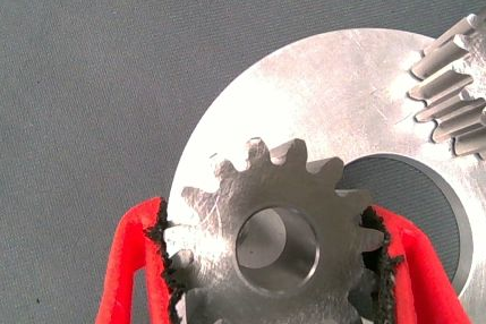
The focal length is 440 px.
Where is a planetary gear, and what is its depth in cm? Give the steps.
Location: (274, 301)
Endpoints: (174, 276), (370, 228)
Apparent span = sqrt((370 - 174)^2 + (276 - 228)^2) = 202 px
Actual span: about 3.8 cm
Distance = focal length * actual span / apparent span = 440 * 3.8 / 202 = 8.3 cm
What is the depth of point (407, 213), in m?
0.139
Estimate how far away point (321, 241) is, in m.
0.081
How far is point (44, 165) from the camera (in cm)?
13.8
